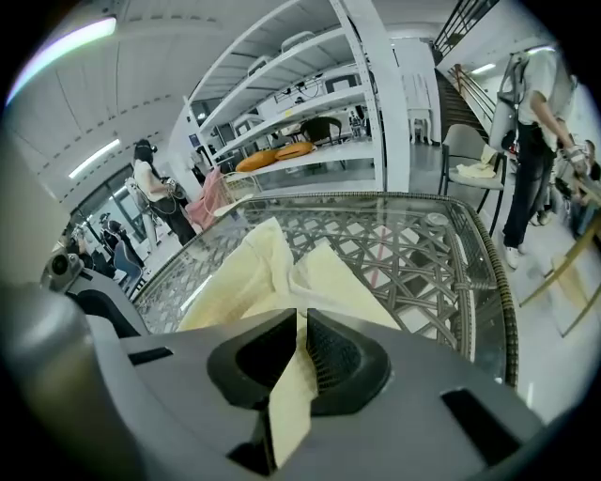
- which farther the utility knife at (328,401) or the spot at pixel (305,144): Utility knife not found
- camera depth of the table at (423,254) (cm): 14.4
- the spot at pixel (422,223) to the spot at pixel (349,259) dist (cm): 12.9
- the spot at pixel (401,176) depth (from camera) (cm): 115.2
